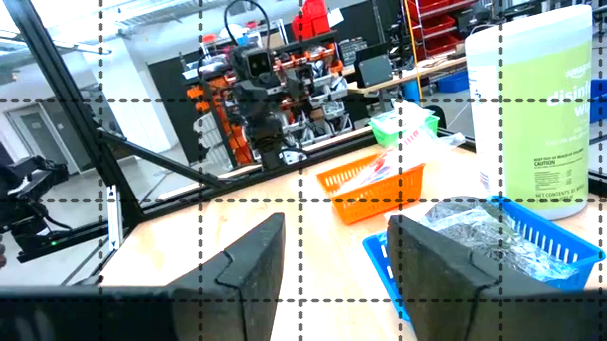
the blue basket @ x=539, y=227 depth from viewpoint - 0.26 meters
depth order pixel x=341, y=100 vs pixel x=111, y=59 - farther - pixel x=111, y=59
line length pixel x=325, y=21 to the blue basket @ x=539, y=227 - 2.31 meters
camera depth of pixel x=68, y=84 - 0.64 meters
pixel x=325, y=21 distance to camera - 2.26 meters
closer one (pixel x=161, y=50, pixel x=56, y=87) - pixel x=56, y=87
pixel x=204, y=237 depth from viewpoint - 0.56 meters
